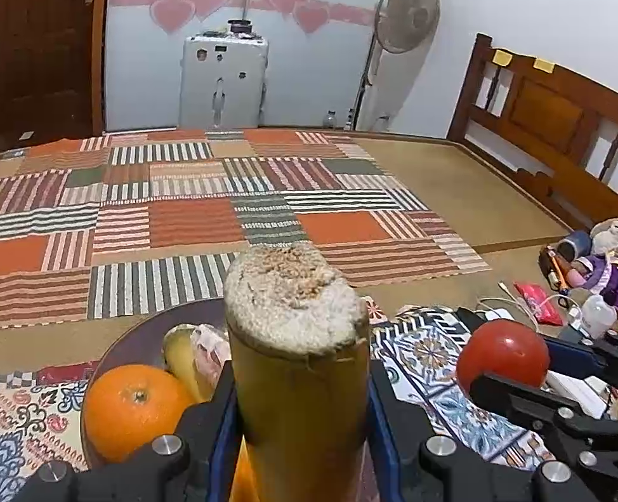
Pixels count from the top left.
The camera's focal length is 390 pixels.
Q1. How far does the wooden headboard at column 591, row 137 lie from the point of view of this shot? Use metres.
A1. 1.029 meters

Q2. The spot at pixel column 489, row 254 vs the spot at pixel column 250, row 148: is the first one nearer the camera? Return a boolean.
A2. true

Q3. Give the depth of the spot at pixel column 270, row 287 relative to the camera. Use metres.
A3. 0.088 meters

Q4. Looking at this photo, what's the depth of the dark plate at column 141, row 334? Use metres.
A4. 0.253 meters

